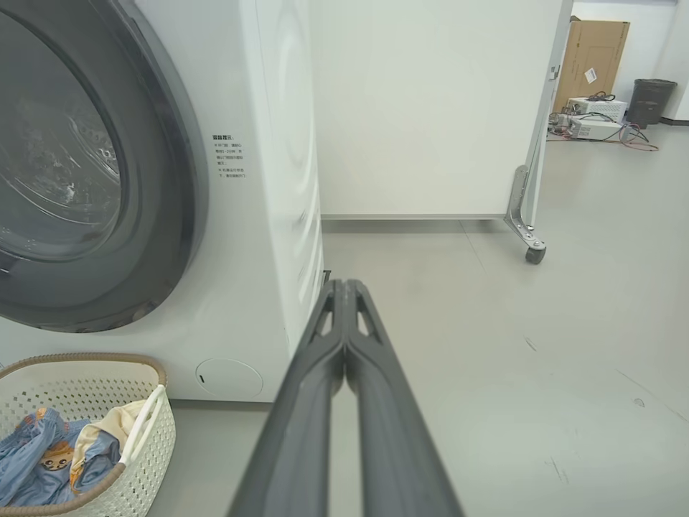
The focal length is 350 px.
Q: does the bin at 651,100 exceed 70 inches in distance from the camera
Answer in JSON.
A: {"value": true}
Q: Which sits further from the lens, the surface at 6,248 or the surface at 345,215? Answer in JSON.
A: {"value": "surface at 345,215"}
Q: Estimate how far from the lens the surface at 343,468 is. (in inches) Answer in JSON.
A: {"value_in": 19.5}
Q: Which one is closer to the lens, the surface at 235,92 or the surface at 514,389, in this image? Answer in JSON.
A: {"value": "surface at 235,92"}
